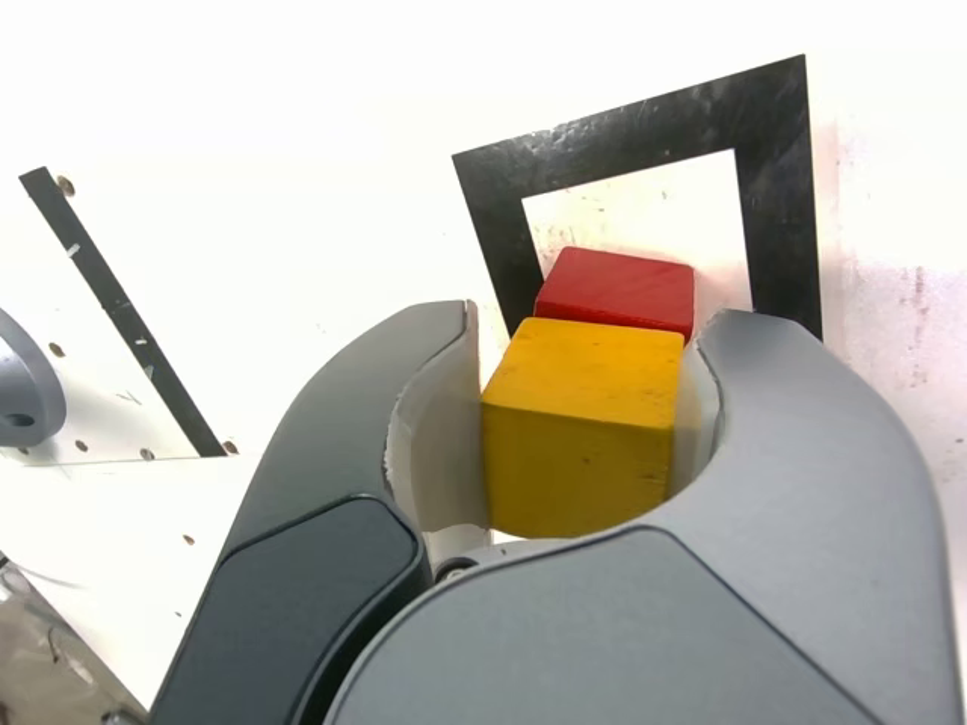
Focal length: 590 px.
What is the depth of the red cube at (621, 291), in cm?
15.5
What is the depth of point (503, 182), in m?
0.182
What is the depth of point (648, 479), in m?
0.113
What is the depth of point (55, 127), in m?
0.226
